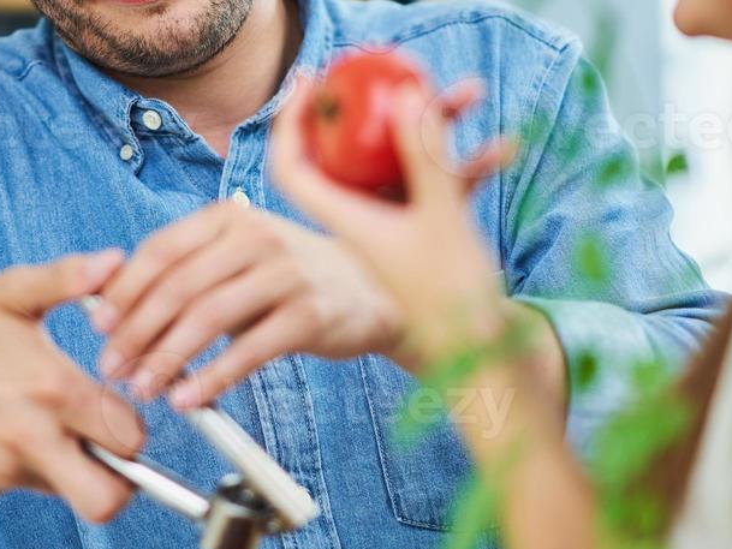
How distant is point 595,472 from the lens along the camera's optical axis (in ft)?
2.56

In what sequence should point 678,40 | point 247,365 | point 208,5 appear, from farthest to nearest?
point 678,40 > point 208,5 > point 247,365

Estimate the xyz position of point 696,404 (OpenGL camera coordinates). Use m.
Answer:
(0.15, -0.06, -0.87)

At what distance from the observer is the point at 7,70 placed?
1525mm

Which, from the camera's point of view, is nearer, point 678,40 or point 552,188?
point 552,188

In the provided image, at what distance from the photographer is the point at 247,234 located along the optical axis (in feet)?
3.18

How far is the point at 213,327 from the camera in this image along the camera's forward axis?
963 millimetres

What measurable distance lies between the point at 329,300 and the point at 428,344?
178 mm

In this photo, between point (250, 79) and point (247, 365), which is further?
point (250, 79)

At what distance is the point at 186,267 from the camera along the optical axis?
964 mm

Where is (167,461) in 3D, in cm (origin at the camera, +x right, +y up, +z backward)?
(-15, -14, -144)

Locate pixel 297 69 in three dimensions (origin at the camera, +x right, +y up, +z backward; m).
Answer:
(-0.05, 0.17, -1.52)

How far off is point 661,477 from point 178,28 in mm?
666

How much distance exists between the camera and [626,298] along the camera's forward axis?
4.48 feet

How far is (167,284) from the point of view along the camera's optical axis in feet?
3.17

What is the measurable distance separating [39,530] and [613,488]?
32.9 inches

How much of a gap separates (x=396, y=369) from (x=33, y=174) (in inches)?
12.8

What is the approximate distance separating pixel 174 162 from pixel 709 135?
2.18ft

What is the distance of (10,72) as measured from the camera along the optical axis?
1524 millimetres

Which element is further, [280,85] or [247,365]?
[280,85]

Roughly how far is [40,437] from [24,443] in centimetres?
1

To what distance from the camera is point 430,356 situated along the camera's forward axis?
2.65ft

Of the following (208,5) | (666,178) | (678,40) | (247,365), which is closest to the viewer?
(666,178)
